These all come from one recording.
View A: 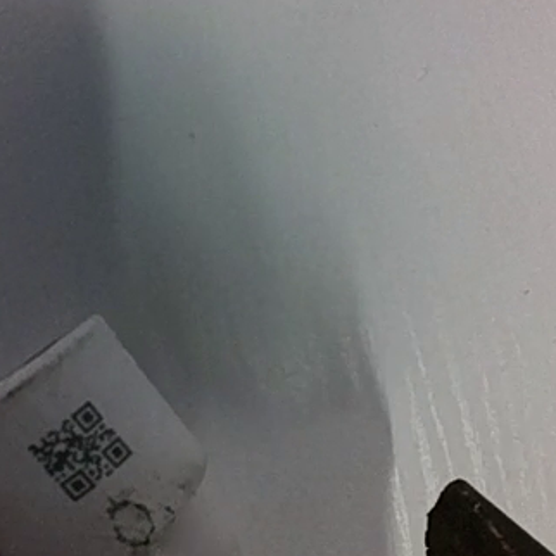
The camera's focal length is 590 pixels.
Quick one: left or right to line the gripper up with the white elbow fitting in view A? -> Left.
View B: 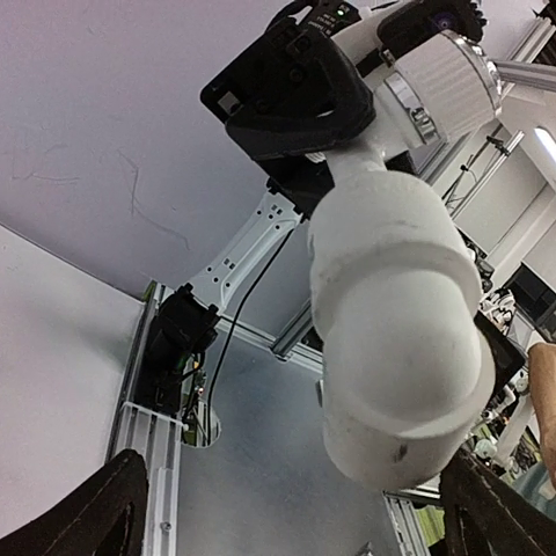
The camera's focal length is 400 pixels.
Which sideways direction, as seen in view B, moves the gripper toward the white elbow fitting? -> Right.
